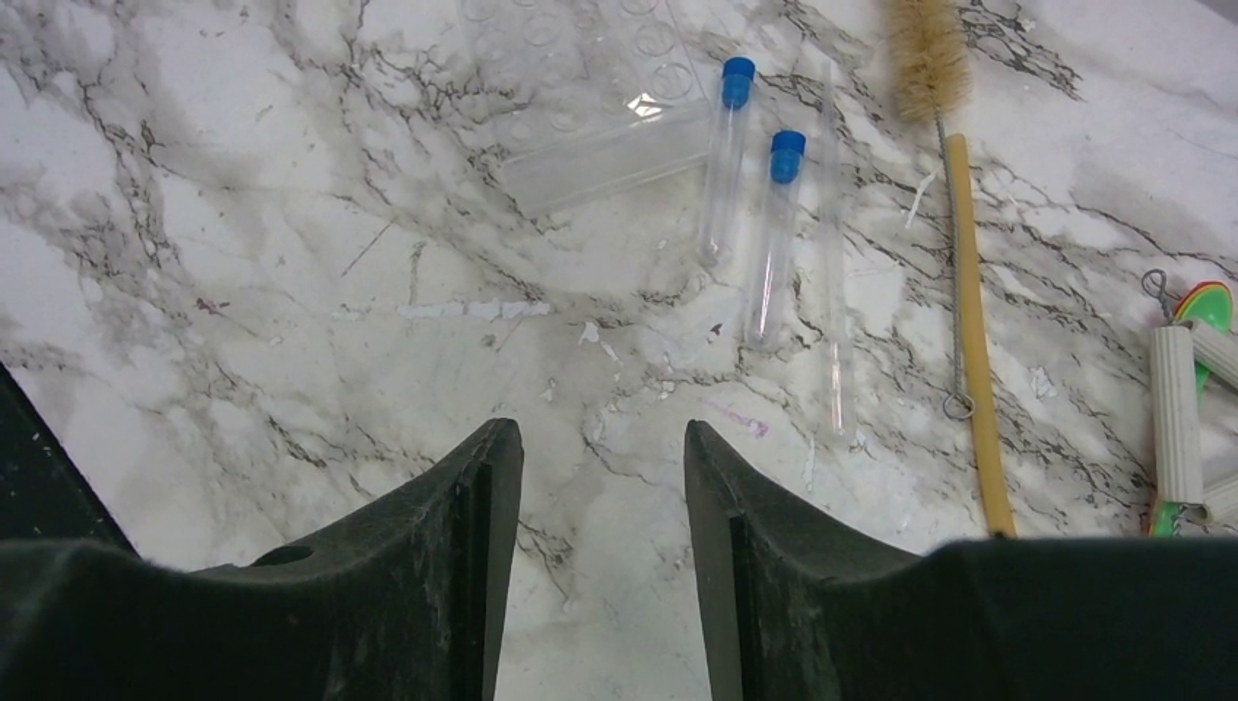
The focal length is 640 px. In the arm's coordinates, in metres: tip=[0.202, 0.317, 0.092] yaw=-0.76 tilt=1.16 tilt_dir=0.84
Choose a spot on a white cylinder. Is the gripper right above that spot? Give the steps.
White cylinder: at (1175, 405)
Going straight down, the gripper lands at: (623, 469)
Error right in the picture: about 0.174 m
Error up in the picture: about 0.015 m
Picture right, in the arm's axes = (cos(yaw), sin(yaw)) = (cos(-0.76), sin(-0.76)) = (0.725, -0.689)
Picture up, in the arm's axes = (-sin(yaw), cos(yaw)) = (0.689, 0.725)
Move = error right * picture right + error up * picture up = 0.174 * (0.725, -0.689) + 0.015 * (0.689, 0.725) = (0.136, -0.109) m
Goal = tip + move = (0.202, 0.317) + (0.136, -0.109) = (0.338, 0.208) m
Distance to move = sqrt(0.136^2 + (-0.109)^2) = 0.174 m
Lined up (within 0.02 m)? 0.174 >= 0.02, so no
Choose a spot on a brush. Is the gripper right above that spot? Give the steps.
Brush: at (926, 35)
Going straight down, the gripper lands at: (623, 469)
Error right in the picture: about 0.117 m
Error up in the picture: about 0.157 m
Picture right, in the arm's axes = (cos(yaw), sin(yaw)) = (cos(-0.76), sin(-0.76)) = (0.725, -0.689)
Picture up, in the arm's axes = (-sin(yaw), cos(yaw)) = (0.689, 0.725)
Move = error right * picture right + error up * picture up = 0.117 * (0.725, -0.689) + 0.157 * (0.689, 0.725) = (0.193, 0.033) m
Goal = tip + move = (0.202, 0.317) + (0.193, 0.033) = (0.395, 0.350) m
Distance to move = sqrt(0.193^2 + 0.033^2) = 0.196 m
Lined up (within 0.02 m)? 0.196 >= 0.02, so no
